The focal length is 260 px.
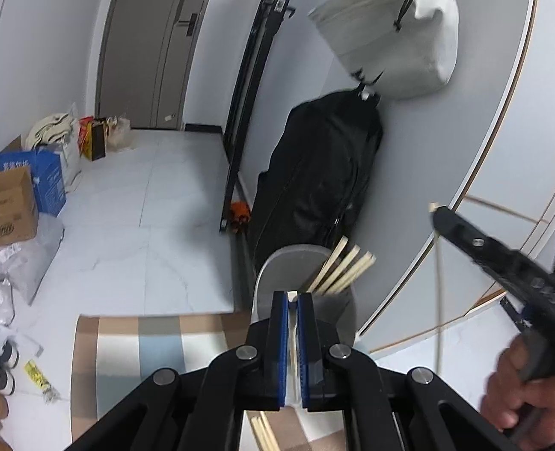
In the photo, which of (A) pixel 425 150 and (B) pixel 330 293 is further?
(A) pixel 425 150

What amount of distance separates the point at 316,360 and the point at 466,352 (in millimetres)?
1338

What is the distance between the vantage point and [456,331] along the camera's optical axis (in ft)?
3.286

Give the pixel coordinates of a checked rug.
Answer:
(141,355)

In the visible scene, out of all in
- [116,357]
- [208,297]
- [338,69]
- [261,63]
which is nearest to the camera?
[116,357]

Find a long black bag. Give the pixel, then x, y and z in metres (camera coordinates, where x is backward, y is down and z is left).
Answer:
(325, 171), at (-0.426, -0.090, -0.079)

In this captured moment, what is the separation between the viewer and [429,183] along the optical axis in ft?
1.220

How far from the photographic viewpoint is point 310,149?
458 millimetres

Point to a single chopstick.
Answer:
[439, 287]

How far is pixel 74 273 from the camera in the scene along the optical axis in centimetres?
73.3

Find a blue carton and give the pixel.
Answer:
(49,178)

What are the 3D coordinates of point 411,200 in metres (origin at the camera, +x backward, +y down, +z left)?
(-0.410, -0.045, -0.230)

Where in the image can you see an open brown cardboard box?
(6, 212)

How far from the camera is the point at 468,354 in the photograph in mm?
894

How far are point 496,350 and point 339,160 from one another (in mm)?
1446

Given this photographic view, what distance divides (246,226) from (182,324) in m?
0.816

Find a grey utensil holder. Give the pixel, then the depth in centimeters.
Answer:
[291, 270], 26.8 centimeters

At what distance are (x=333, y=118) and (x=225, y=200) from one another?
2.282ft

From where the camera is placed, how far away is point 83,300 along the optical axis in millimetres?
672

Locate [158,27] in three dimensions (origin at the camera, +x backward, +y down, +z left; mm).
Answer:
(-1474, -1563, 956)

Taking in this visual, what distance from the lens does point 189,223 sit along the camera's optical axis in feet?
3.795

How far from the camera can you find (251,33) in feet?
5.160

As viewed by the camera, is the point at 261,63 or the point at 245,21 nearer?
the point at 261,63
